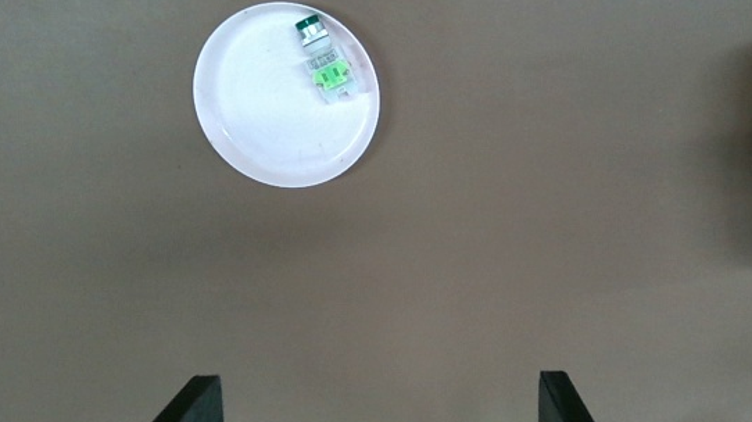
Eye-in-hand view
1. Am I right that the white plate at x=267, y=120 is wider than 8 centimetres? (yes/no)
yes
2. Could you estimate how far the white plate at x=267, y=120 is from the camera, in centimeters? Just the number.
55.7
